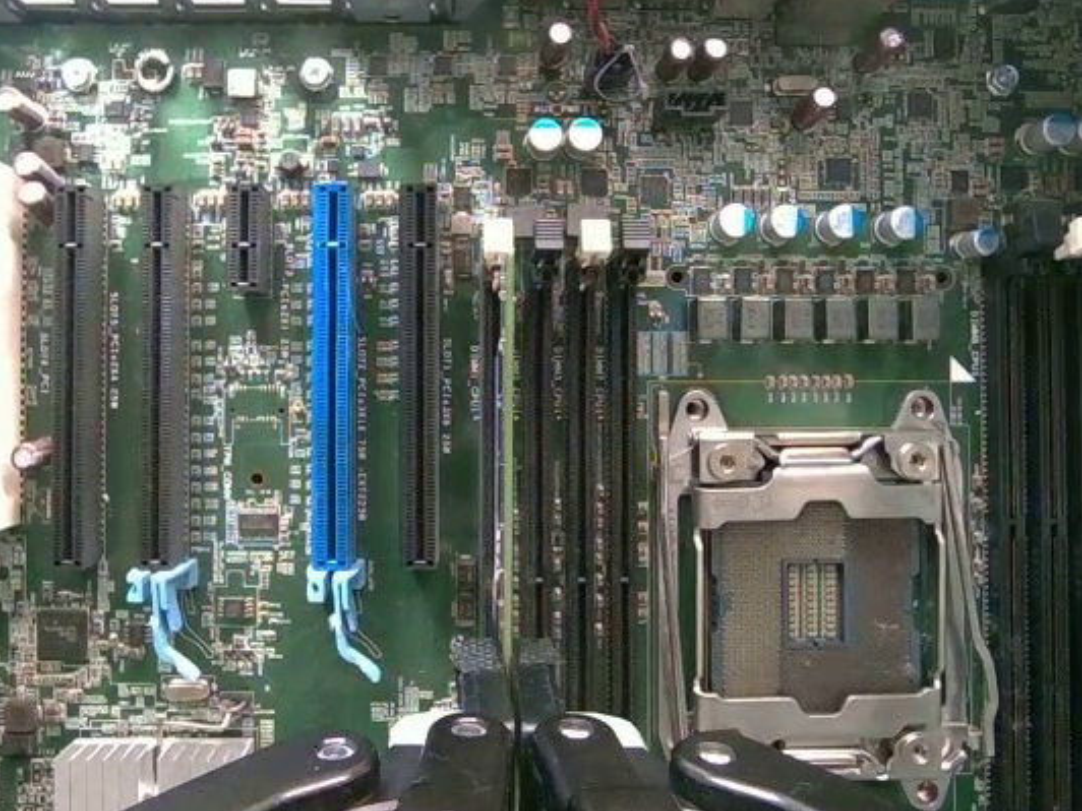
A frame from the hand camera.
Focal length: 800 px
Straight-line distance, the empty CPU socket located at column 816, row 580 to the bright blue slot strip located at column 336, row 379: 12.7 centimeters.
The physical width of the empty CPU socket located at column 816, row 580 comes out to 4.8 centimeters.
